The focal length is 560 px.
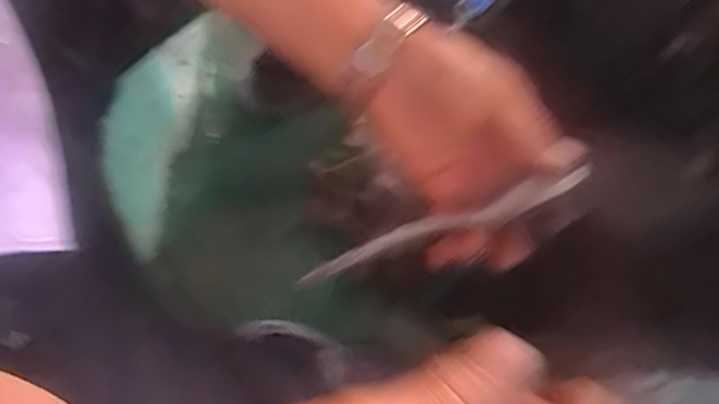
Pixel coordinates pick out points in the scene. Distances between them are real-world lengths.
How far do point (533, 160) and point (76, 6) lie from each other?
54.5 cm

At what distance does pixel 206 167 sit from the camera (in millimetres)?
807

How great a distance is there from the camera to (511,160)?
30.0cm

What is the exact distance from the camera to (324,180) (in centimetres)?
79.4

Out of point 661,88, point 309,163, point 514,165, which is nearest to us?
point 514,165

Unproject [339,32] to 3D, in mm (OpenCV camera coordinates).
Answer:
(-11, -95, 315)

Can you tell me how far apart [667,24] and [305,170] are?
48.7 cm

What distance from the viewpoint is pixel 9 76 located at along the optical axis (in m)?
0.364

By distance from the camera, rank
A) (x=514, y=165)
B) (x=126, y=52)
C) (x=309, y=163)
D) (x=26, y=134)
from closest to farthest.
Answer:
(x=514, y=165) < (x=26, y=134) < (x=126, y=52) < (x=309, y=163)

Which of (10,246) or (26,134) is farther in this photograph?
(26,134)

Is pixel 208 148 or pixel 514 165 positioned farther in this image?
pixel 208 148

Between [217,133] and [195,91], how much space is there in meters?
0.089

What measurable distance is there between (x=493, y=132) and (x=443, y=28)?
0.062 metres

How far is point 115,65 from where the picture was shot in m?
0.630

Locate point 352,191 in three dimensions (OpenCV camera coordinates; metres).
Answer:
(-0.010, -0.015, 0.783)

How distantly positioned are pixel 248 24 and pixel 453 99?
0.131 m

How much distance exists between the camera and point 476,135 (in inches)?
12.02

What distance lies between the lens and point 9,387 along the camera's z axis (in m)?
0.239

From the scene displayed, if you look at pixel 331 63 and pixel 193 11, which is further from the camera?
pixel 193 11

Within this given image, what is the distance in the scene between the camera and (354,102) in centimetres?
32.8

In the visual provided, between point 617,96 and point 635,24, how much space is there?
0.060 m

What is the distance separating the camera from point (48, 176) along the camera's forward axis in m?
0.353

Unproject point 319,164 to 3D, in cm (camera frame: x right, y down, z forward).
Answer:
(-5.7, -5.4, 79.9)
